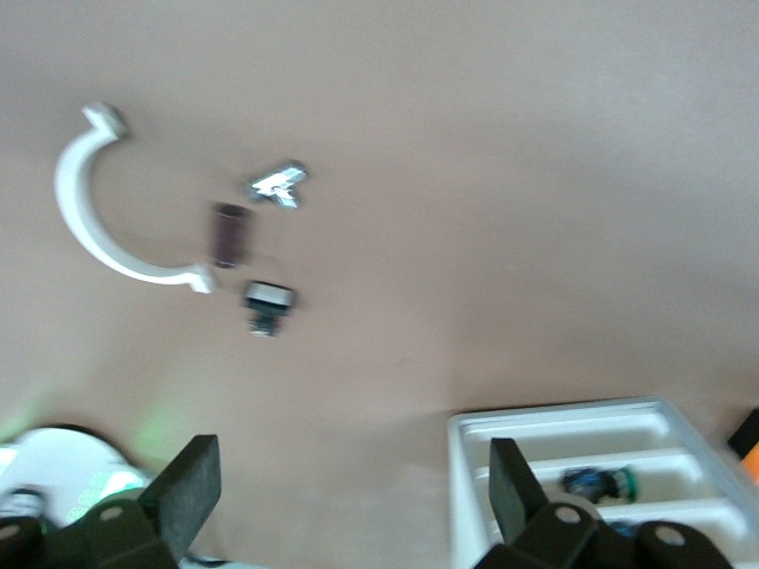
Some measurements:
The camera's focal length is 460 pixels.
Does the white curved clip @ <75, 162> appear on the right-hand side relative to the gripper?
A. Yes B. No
B.
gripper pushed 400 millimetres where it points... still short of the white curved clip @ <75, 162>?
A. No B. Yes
A.
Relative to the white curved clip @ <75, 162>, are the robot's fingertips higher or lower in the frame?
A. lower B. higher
A.
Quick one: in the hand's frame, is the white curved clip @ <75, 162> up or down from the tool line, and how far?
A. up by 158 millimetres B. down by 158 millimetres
A.
